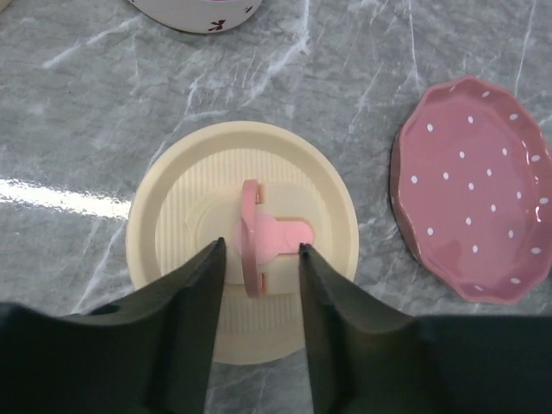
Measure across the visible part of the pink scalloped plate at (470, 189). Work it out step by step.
Physical size: about 19.1 cm
Edge pixels: (470, 77), (470, 300)
Size in the image = 300 - 77 = 223 px
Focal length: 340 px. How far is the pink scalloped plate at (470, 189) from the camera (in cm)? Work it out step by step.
Distance = focal length * physical size / size in the image = 340 * 19.1 / 223 = 29.1 cm
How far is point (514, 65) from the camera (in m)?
0.357
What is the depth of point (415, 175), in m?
0.275
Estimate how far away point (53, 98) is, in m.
0.194
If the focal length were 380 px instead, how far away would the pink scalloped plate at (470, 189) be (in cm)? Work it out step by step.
Distance = focal length * physical size / size in the image = 380 * 19.1 / 223 = 32.5 cm
